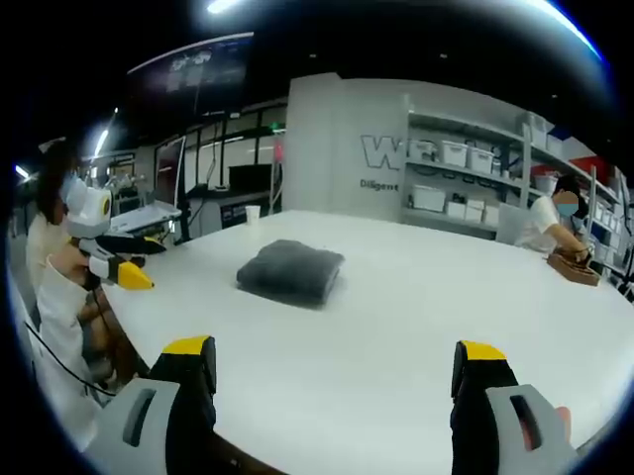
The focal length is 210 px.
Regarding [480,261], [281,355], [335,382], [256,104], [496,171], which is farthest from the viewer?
[256,104]

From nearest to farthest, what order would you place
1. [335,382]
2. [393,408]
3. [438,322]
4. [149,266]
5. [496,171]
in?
[393,408] → [335,382] → [438,322] → [149,266] → [496,171]

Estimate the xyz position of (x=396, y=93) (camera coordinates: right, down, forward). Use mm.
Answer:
(933, -2125, 2216)

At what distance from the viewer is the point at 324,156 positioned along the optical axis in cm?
270.2

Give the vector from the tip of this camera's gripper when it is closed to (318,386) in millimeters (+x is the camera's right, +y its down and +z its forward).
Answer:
(-24, 113, 86)

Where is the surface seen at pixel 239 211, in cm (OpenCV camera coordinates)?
(-108.7, -43.3, 235.3)

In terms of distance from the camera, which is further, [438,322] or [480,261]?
[480,261]

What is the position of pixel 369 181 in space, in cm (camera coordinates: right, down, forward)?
(55.4, -88.8, 271.8)

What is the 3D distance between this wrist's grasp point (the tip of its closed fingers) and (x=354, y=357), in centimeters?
16.9

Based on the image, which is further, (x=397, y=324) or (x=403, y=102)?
(x=403, y=102)

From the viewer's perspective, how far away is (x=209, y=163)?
153.90 inches

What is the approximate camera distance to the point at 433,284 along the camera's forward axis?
479 mm

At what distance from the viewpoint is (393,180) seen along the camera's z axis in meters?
2.610

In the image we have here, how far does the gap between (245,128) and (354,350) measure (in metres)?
4.363

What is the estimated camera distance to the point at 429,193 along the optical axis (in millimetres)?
2162

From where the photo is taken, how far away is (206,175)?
401.2 cm

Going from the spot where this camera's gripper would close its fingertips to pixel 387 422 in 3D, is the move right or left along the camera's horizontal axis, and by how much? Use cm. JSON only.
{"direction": "right", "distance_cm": 5.2}

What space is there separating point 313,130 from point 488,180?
8.335 ft

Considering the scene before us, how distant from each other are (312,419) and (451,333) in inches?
10.58

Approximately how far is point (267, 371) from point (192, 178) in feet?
17.841

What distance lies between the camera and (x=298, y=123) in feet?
8.623

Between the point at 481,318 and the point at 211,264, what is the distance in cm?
66.9

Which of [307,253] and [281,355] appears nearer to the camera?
[281,355]

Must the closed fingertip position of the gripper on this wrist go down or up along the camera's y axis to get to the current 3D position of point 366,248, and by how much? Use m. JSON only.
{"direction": "up", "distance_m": 0.049}

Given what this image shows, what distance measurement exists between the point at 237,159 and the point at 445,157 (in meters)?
3.684

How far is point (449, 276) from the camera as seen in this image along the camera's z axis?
20.69 inches

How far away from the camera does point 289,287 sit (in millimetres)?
379
